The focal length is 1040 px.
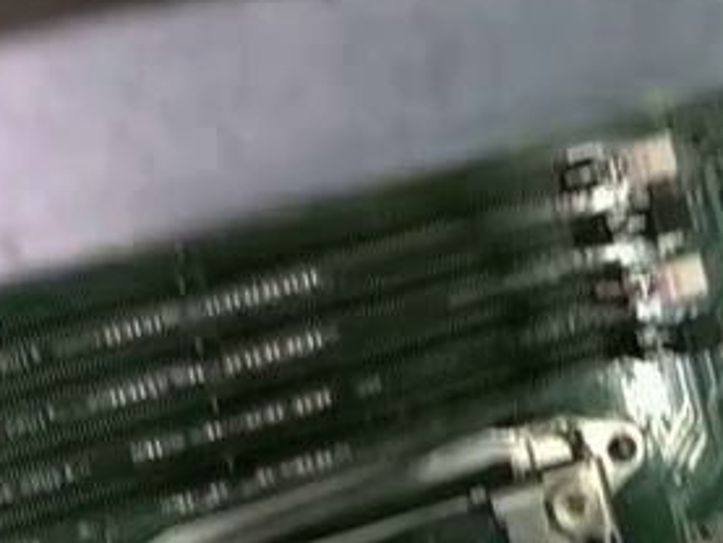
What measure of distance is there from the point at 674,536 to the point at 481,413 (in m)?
0.04

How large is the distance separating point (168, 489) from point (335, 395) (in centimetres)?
3.2

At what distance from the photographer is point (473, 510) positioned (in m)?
0.18

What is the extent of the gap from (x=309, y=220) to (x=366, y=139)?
0.15 m

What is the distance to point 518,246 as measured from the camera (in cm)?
18.4

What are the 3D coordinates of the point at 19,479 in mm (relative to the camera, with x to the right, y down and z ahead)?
(-56, 34, 176)

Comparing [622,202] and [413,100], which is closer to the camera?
[413,100]

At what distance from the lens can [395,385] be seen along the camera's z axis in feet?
0.60

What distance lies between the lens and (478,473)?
0.18 meters

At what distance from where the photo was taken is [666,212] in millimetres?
173

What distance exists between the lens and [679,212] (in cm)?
17.3

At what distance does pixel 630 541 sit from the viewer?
7.49 inches

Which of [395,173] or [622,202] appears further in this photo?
[622,202]

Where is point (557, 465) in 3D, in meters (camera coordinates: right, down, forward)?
(0.035, 0.035, 0.185)

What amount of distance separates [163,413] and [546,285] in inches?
2.77

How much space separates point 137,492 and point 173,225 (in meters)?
0.16

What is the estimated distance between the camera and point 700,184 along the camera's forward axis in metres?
0.19

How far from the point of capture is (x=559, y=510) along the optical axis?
0.18 meters

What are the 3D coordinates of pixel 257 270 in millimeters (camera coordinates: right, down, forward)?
(-18, 0, 180)
